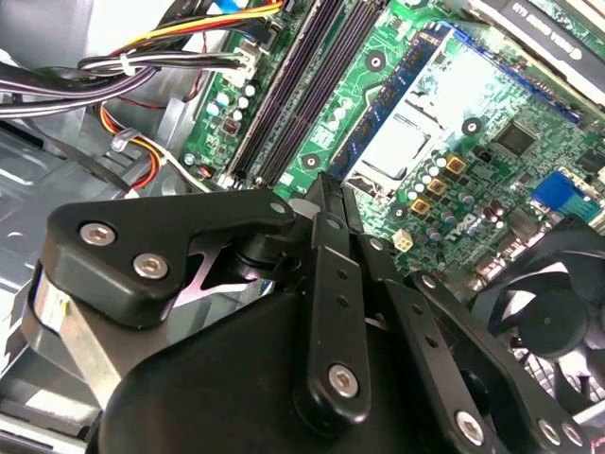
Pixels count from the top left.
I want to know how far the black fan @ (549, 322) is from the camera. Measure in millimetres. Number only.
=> 192
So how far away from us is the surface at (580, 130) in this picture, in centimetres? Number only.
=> 23.6
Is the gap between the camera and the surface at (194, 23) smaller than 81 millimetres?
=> No.
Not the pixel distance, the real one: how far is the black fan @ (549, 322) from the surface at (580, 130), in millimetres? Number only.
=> 128
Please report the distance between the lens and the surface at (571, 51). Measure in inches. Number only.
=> 5.9
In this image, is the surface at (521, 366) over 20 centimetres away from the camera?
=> No.
